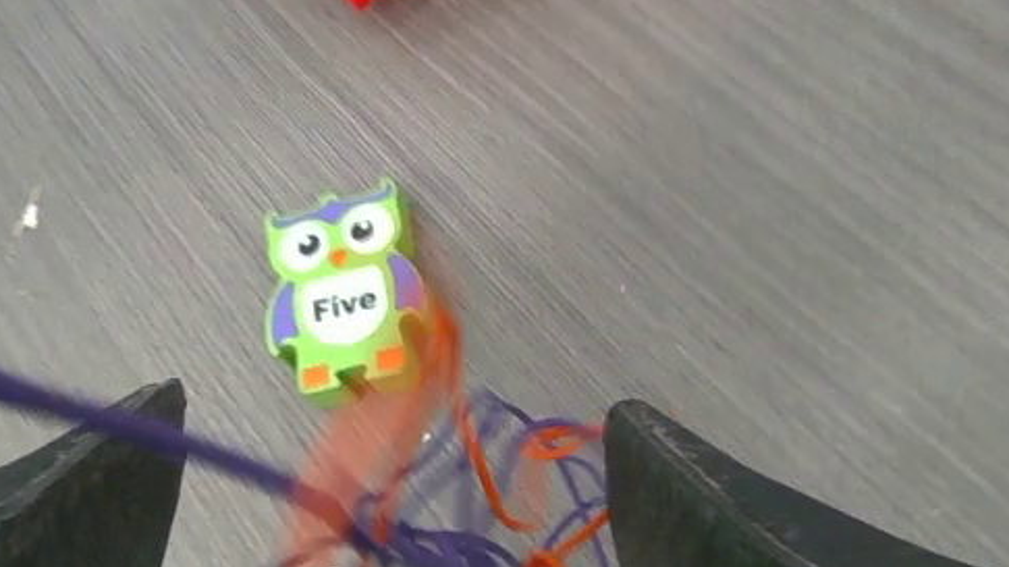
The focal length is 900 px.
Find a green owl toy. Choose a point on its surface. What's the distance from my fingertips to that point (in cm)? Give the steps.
Where the fingertips would meet: pixel (389, 415), depth ≈ 14.9 cm
Green owl toy: pixel (345, 304), depth ≈ 29.1 cm
Forward = object depth - fingertip depth = 29.1 - 14.9 = 14.2 cm
Right of the fingertips ≈ -1.7 cm
Down from the fingertips ≈ -2.0 cm
Total distance = √(forward² + right² + down²) = √(14.2² + (-1.7)² + (-2.0)²) = 14.4 cm
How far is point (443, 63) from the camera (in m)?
0.337
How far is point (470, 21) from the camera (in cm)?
34.1
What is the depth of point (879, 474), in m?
0.247
